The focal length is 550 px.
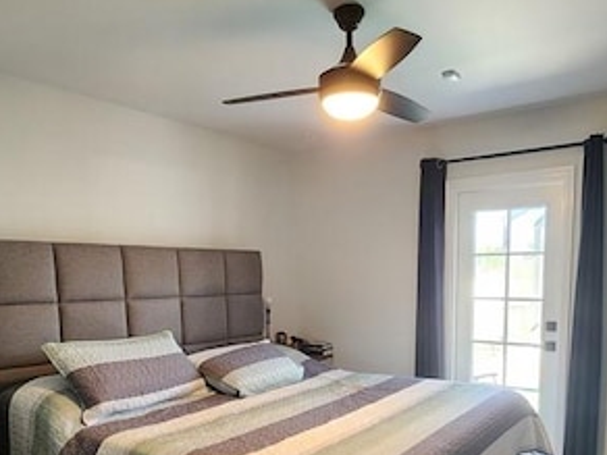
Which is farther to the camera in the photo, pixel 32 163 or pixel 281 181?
pixel 281 181

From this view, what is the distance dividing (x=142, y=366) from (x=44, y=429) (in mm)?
554

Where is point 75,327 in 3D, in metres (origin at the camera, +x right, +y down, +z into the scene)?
(-1.31, 0.60, 3.14)

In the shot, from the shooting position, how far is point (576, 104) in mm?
3756

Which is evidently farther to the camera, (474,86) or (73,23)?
(474,86)

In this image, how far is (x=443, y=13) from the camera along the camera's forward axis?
253 cm

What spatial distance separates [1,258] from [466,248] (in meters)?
3.05

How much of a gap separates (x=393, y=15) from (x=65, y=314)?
2.29 m

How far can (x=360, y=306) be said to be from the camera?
465 cm

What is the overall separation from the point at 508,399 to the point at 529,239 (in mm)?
1470

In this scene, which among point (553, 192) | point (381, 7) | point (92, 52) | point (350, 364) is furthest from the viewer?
point (350, 364)

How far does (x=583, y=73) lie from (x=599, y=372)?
72.1 inches

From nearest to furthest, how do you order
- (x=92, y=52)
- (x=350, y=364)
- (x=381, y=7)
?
(x=381, y=7) → (x=92, y=52) → (x=350, y=364)

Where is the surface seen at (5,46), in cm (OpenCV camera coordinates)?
(-142, -82, 286)

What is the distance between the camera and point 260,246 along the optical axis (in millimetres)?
4774

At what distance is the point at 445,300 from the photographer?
4.13 metres

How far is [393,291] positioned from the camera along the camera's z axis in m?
4.48

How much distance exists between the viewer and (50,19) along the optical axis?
2588 mm

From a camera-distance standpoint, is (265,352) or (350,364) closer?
(265,352)

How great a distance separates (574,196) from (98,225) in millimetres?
3088

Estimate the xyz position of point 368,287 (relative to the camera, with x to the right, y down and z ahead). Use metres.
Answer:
(0.55, 0.55, 4.61)

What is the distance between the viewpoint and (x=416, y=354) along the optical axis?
4190mm

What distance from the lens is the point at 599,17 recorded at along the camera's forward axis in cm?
256
